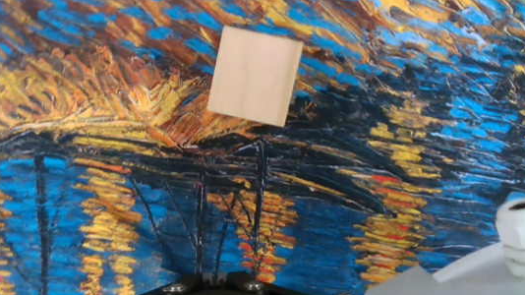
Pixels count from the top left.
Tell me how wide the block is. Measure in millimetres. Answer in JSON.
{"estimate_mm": 59}
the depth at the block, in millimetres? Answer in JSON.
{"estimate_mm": 327}
